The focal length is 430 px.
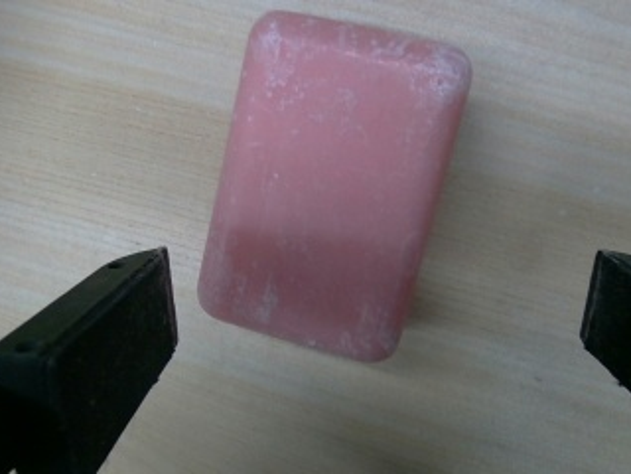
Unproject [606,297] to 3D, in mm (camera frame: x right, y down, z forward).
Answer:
(57, 12, 80)

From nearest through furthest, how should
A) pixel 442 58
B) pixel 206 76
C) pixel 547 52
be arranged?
pixel 442 58 < pixel 547 52 < pixel 206 76

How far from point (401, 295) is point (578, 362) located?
6.3 cm

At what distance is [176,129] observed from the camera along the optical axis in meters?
0.135

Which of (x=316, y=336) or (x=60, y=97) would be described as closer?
(x=316, y=336)

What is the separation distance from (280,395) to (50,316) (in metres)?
0.088

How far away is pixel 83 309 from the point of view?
0.223 feet

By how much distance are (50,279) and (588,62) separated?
0.179 metres

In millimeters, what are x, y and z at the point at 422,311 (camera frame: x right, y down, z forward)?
(32, 22, 126)

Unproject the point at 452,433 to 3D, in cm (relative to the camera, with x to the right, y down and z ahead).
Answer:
(4.2, 6.0, 12.9)

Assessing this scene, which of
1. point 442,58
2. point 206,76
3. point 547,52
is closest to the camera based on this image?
point 442,58

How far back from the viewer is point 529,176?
0.116 metres

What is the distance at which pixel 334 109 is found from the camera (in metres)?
0.095

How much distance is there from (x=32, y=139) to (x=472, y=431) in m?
0.169

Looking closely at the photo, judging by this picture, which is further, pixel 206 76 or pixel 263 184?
pixel 206 76

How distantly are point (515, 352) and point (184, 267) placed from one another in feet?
0.345

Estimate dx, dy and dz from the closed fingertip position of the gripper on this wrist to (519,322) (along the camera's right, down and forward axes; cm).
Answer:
(4.4, 1.9, 0.9)

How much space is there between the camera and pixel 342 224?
9.8 cm

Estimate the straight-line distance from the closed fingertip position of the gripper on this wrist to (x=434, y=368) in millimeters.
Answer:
42

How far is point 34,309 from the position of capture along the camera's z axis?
0.153 metres

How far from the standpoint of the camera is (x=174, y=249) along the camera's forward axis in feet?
0.460

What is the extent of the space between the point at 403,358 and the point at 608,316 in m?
0.062

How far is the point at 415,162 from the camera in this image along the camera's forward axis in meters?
0.093

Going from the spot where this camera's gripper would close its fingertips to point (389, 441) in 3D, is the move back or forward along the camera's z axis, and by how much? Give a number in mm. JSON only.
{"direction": "forward", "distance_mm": 22}

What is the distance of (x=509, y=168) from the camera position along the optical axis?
116 millimetres

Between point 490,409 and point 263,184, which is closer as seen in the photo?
point 263,184

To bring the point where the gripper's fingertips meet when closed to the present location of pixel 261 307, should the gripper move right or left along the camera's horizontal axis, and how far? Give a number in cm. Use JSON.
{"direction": "left", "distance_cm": 2.8}
